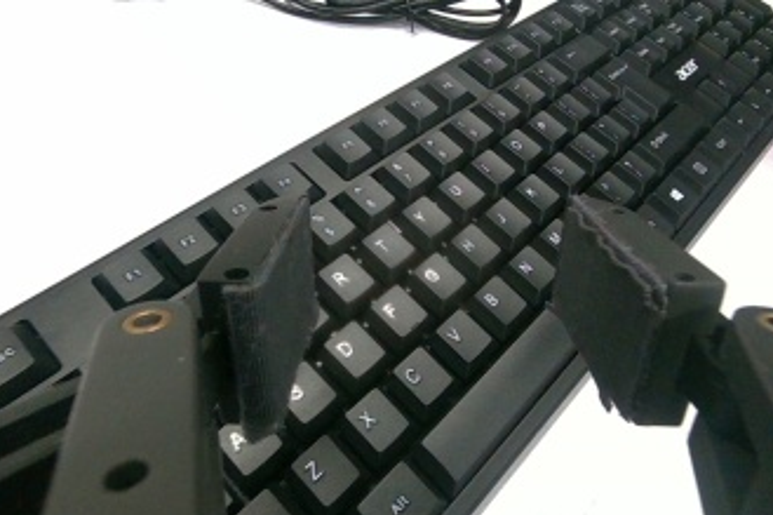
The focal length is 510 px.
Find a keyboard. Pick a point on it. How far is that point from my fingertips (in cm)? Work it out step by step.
Where the fingertips would meet: at (424, 259), depth ≈ 10.8 cm
Keyboard: at (623, 99), depth ≈ 23.0 cm
Forward = object depth − fingertip depth = 23.0 − 10.8 = 12.2 cm
Right of the fingertips ≈ 9.6 cm
Down from the fingertips ≈ -7.8 cm
Straight-line distance = √(forward² + right² + down²) = √(12.2² + 9.6² + (-7.8)²) = 17.4 cm
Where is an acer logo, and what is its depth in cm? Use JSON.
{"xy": [689, 67], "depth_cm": 26.2}
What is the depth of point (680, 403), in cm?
8.4
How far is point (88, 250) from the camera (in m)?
0.17
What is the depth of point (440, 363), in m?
0.15
